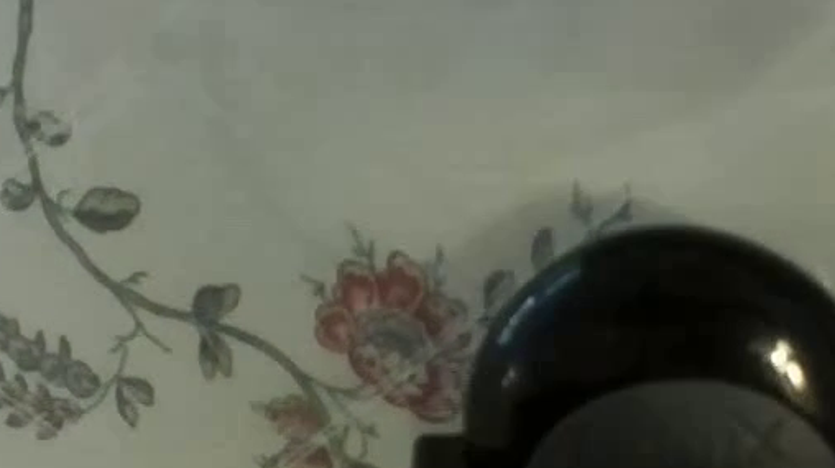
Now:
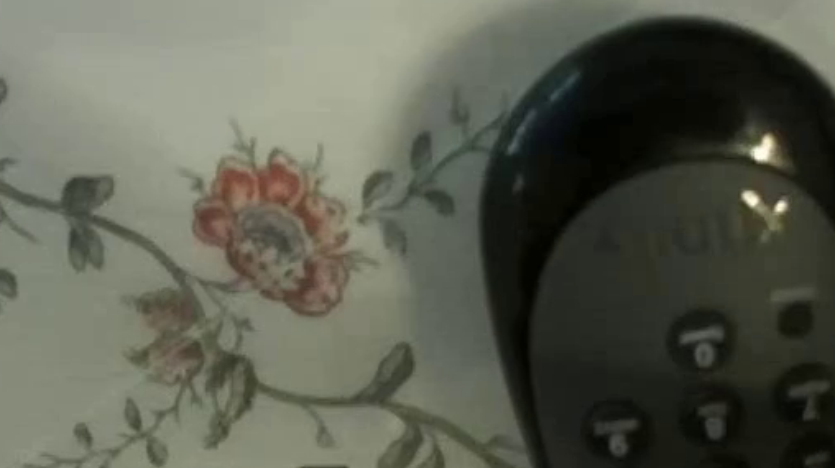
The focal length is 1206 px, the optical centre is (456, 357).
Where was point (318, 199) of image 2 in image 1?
[438, 300]
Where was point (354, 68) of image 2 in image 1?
[469, 166]
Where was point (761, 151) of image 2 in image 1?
moved
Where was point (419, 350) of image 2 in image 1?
hidden
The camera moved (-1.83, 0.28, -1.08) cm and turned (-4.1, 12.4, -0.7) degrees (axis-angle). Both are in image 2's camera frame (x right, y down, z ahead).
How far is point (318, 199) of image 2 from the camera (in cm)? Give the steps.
In image 1: (438, 300)
Lens distortion: small
Corrected for the turn = (438, 300) rotated by (4.1, -12.4, 0.7) degrees = (172, 208)
Disparity in x = 172 − 318 = -146 px
Pixels from centre = 172 − 456 = -284 px
Depth = (focal length × move right − pixels from centre × move ahead) ÷ disparity = (1206 × (-1.83) − (-284) × (-1.08)) ÷ (-146) = (-2206.98 − 306.72) ÷ (-146) = -2513.7 ÷ (-146) = 17.2 cm
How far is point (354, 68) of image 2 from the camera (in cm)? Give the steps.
In image 1: (469, 166)
Lens distortion: small
Corrected for the turn = (469, 166) rotated by (4.1, -12.4, 0.7) degrees = (206, 69)
Disparity in x = 206 − 354 = -148 px
Pixels from centre = 206 − 456 = -250 px
Depth = (focal length × move right − pixels from centre × move ahead) ÷ disparity = (1206 × (-1.83) − (-250) × (-1.08)) ÷ (-148) = (-2206.98 − 270) ÷ (-148) = -2476.98 ÷ (-148) = 16.7 cm
